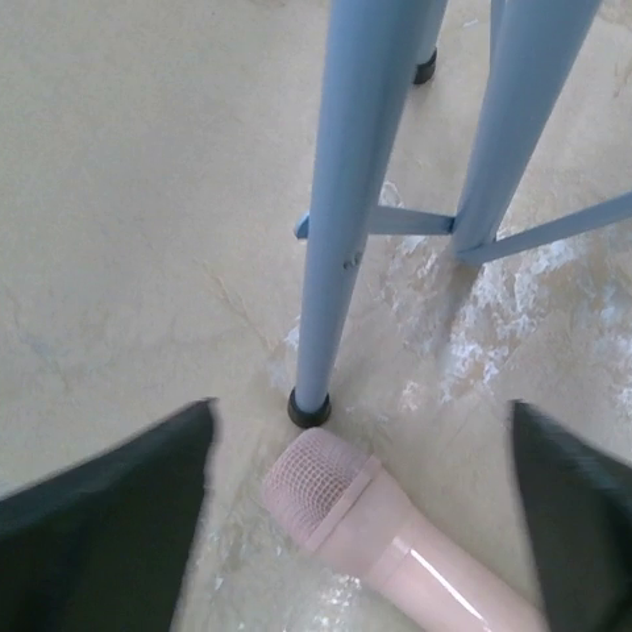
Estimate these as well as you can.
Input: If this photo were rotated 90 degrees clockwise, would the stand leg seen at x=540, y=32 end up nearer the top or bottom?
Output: bottom
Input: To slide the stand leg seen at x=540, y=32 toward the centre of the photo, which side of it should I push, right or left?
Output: right
